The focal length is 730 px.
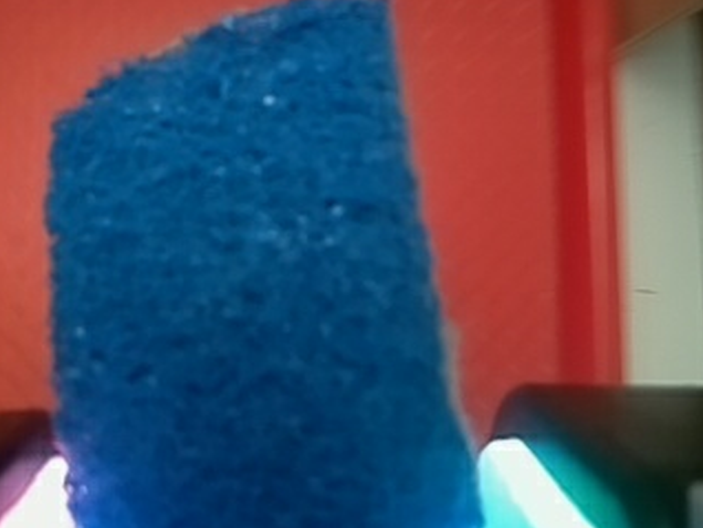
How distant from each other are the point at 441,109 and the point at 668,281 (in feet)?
0.35

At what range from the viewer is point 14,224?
0.775 feet

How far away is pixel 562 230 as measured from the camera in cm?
27.3

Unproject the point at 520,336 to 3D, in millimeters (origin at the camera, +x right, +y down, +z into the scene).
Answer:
(60, 26, 270)

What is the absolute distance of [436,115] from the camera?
0.26m

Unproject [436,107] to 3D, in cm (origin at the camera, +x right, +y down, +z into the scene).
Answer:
(3.1, -5.6, 26.4)

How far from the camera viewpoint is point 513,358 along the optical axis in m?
0.27

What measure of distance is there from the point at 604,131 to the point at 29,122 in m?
0.20

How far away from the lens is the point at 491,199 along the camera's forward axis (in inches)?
10.56

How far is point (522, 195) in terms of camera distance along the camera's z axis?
27.1cm

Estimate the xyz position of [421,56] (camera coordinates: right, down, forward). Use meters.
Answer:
(0.026, -0.075, 0.263)

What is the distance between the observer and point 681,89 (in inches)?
11.12

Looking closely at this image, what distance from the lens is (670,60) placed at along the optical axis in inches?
11.09

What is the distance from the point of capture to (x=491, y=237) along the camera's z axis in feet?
0.88
